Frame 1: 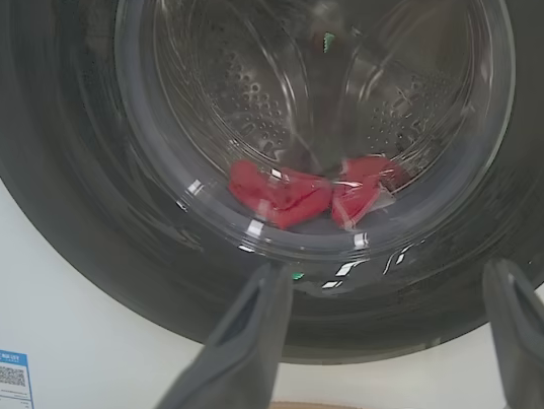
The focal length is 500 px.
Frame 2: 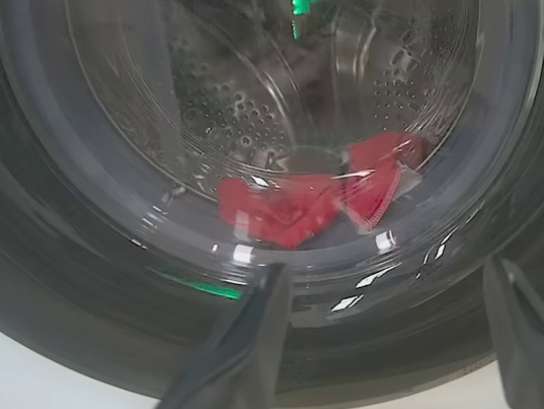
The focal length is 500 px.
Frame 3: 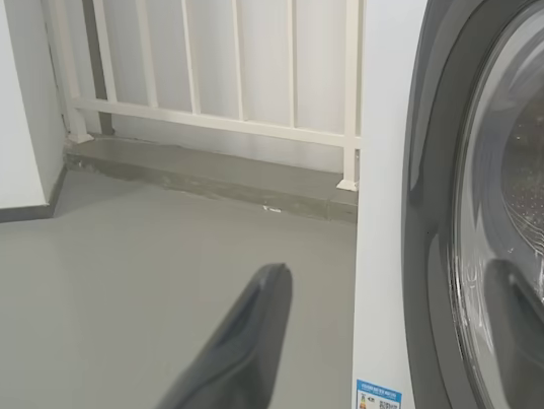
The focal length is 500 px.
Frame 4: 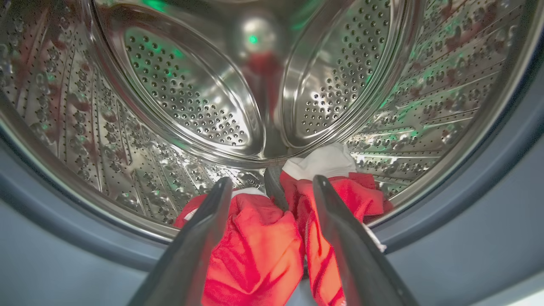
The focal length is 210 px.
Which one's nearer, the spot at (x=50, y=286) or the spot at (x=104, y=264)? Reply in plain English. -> The spot at (x=50, y=286) is the nearer one.
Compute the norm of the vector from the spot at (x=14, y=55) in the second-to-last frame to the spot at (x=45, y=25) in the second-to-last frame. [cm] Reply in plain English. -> Looks like 22.6 cm.
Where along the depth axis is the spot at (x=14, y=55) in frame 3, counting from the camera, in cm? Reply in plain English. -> About 145.1 cm.
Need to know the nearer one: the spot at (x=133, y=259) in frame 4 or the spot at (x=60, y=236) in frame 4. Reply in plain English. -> The spot at (x=60, y=236) in frame 4 is closer.
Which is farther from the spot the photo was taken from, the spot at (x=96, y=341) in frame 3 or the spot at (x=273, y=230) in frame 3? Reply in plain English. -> The spot at (x=273, y=230) in frame 3 is farther.
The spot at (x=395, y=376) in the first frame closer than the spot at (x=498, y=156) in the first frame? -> No.
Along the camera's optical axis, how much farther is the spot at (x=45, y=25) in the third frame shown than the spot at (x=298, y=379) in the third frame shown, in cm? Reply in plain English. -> 77.8 cm.
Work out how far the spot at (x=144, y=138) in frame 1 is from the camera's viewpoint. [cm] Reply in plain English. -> Its depth is about 42.4 cm.
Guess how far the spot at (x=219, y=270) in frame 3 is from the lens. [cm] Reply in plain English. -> The spot at (x=219, y=270) in frame 3 sits about 121.8 cm away.
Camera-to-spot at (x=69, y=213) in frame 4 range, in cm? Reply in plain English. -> 15.0 cm or so.
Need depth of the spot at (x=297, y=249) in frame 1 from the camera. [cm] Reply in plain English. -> Roughly 45.5 cm.
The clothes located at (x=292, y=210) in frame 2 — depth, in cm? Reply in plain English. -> About 38.1 cm.
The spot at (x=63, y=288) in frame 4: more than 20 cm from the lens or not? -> No.
